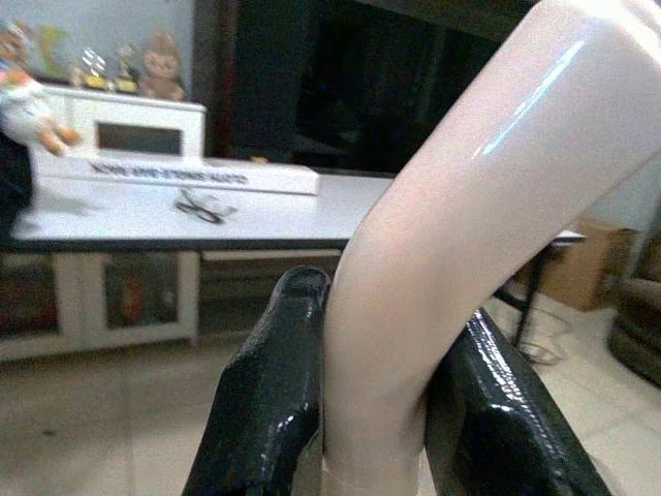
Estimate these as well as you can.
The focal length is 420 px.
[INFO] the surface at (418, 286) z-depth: 61 millimeters.
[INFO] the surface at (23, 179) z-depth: 587 millimeters.
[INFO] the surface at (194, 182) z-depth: 926 millimeters.
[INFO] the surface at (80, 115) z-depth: 1049 millimeters.
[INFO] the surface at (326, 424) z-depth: 72 millimeters.
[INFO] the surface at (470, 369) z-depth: 63 millimeters.
